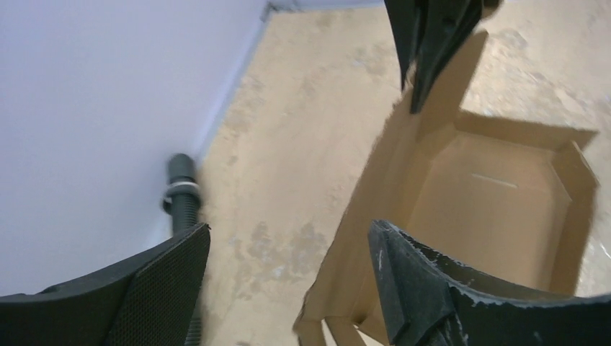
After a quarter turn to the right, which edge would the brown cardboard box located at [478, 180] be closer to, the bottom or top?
bottom
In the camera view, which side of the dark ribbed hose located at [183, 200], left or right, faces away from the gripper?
left
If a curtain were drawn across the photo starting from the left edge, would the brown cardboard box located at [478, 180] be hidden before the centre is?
no
